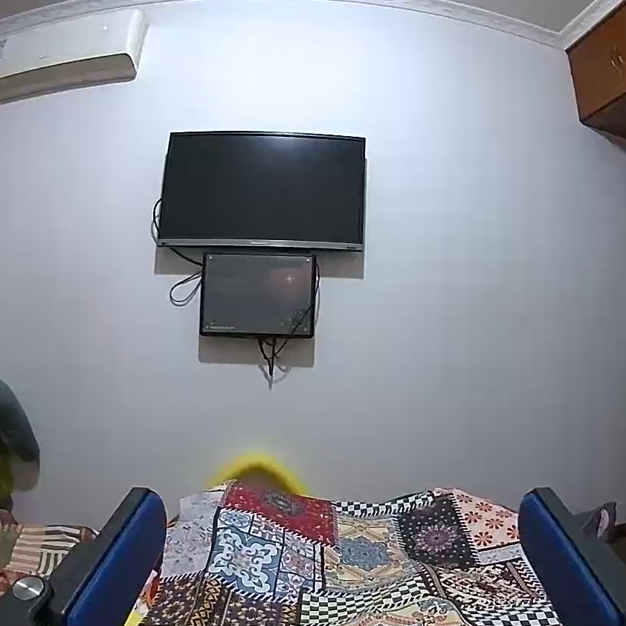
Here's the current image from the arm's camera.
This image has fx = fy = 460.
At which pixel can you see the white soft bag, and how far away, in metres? I can't spot any white soft bag.
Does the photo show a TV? yes
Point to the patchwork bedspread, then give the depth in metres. <379, 601>, 0.63 m
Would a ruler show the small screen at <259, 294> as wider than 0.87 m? no
